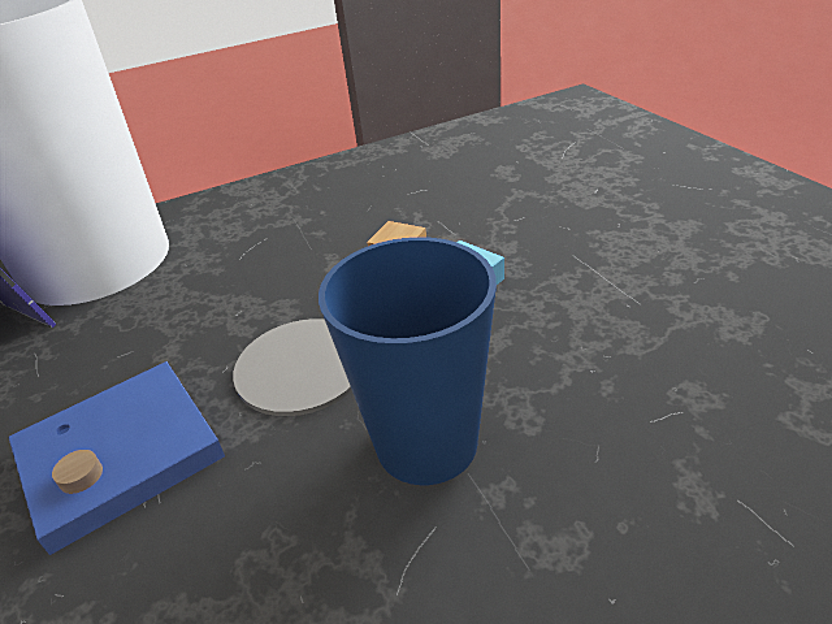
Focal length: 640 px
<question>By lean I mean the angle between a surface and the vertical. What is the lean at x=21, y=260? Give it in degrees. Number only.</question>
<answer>2</answer>
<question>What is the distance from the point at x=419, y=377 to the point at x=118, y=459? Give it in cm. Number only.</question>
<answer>19</answer>
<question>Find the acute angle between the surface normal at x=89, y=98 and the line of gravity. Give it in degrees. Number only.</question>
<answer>89</answer>
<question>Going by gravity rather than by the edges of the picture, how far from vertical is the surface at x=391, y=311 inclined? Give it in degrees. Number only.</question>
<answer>6</answer>
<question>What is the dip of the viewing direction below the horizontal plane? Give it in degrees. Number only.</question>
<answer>38</answer>
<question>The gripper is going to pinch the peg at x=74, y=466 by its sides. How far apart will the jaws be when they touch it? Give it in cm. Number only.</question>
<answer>2</answer>
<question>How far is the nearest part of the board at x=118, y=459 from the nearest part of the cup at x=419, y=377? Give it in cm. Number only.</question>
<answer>8</answer>
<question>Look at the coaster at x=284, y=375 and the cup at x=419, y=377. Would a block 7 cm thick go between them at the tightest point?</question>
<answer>no</answer>
